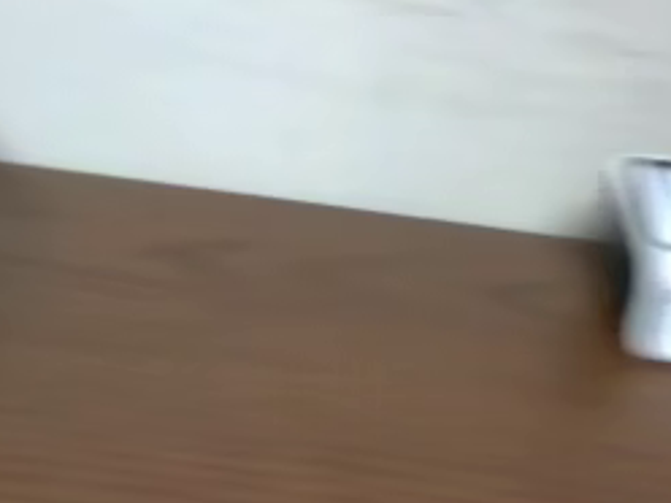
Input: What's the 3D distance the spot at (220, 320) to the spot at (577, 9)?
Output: Around 0.308 m, point to point.
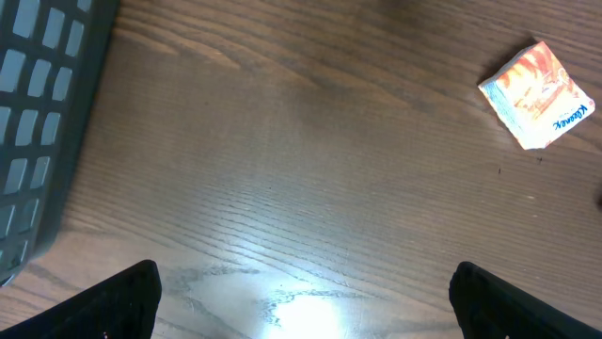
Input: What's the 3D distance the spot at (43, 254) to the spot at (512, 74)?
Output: Around 0.465 m, point to point.
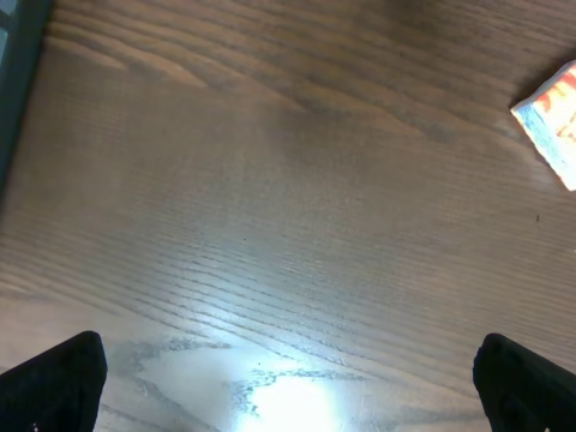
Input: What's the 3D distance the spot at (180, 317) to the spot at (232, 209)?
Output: Around 0.092 m, point to point.
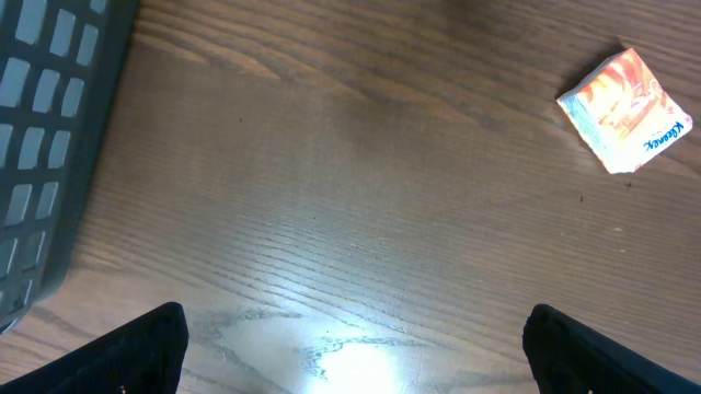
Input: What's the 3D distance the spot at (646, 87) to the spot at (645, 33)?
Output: Around 0.061 m, point to point.
